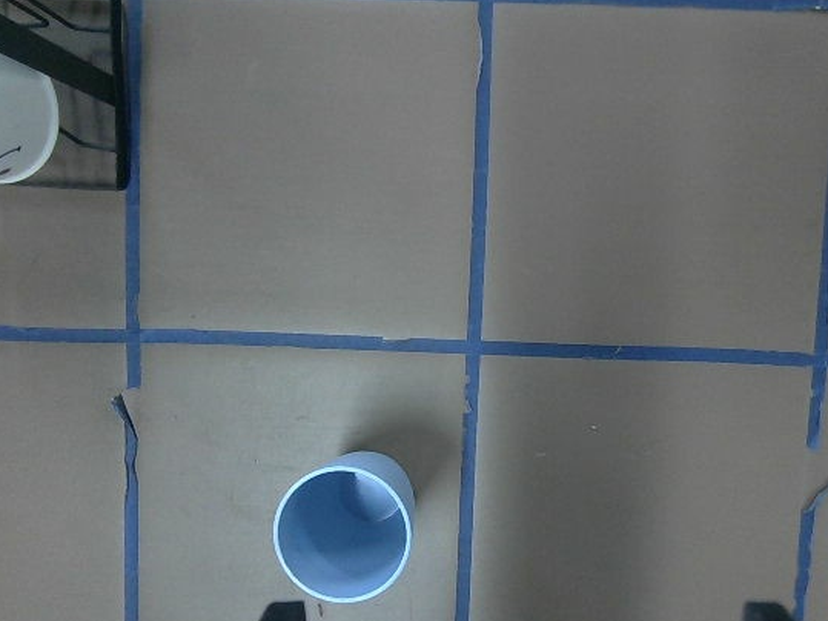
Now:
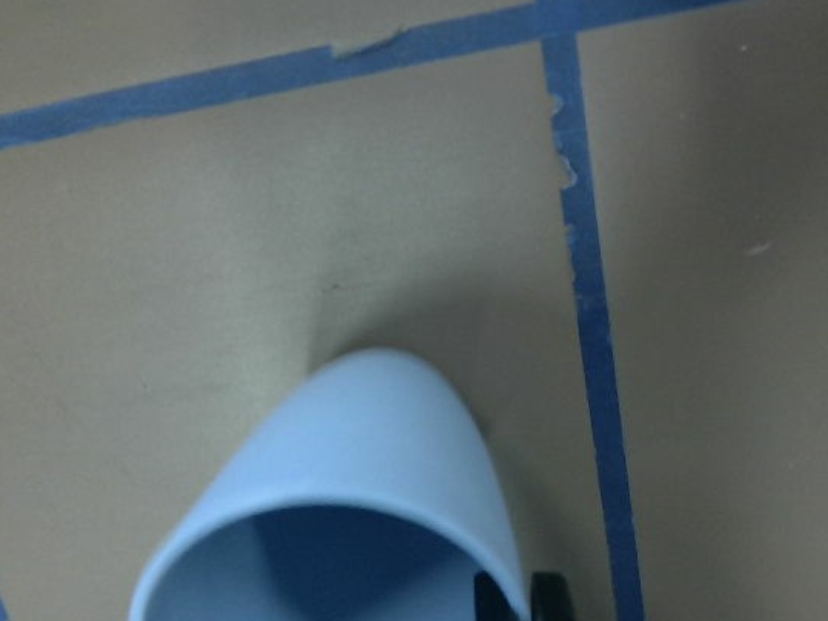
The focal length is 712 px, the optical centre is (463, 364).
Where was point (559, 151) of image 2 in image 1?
[466, 398]
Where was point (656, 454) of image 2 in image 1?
[486, 537]
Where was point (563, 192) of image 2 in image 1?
[464, 414]
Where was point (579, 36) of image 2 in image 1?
[482, 356]
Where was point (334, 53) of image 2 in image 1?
[383, 340]
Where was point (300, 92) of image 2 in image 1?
[365, 351]
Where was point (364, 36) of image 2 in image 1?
[397, 336]
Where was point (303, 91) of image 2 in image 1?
[366, 351]
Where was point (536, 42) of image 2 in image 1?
[463, 354]
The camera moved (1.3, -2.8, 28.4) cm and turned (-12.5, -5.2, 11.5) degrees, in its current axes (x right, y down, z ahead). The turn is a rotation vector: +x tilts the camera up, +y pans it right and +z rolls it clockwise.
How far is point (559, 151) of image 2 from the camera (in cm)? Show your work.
Match in image 1: (466, 398)
Lens distortion: small
Without the rotation = (466, 398) rotated by (12.5, 5.2, -11.5) degrees = (522, 234)
Parallax in y = 234 - 151 = 83 px
Pixels from centre = 234 - 364 = -130 px
Depth = (focal length × move down - pixels from centre × move ahead) / parallax = (712 × (-2.8) - (-130) × 28.4) / 83 = (-1993.6 - (-3692)) / 83 = 1698.4 / 83 = 20.5 cm
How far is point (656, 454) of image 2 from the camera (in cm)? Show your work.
Match in image 1: (486, 537)
Lens distortion: small
Without the rotation = (486, 537) rotated by (12.5, 5.2, -11.5) degrees = (567, 366)
Parallax in x = 567 - 656 = -89 px
Pixels from centre = 567 - 463 = 104 px
Depth = (focal length × move right - pixels from centre × move ahead) / parallax = (712 × 1.3 - 104 × 28.4) / (-89) = (925.6 - 2953.6) / (-89) = -2028 / (-89) = 22.8 cm
